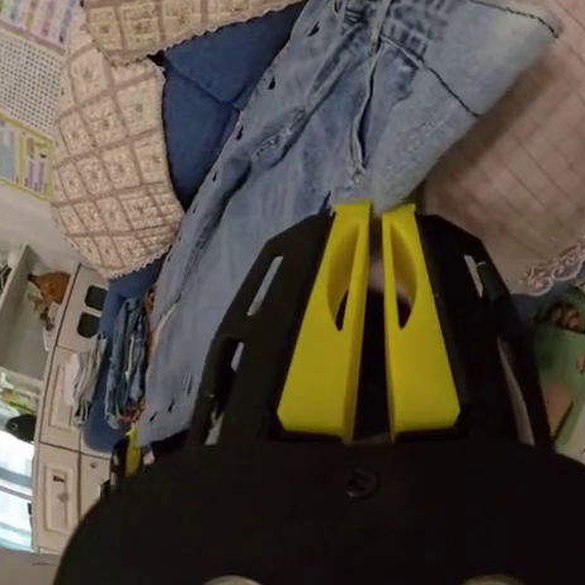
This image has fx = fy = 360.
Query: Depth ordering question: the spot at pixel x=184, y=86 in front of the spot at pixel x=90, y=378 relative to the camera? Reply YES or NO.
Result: YES
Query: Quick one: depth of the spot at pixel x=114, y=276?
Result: About 197.4 cm
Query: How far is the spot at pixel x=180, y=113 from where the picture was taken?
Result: About 119.2 cm
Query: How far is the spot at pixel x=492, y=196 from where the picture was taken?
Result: About 30.0 cm
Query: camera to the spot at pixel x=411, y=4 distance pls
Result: About 27.2 cm
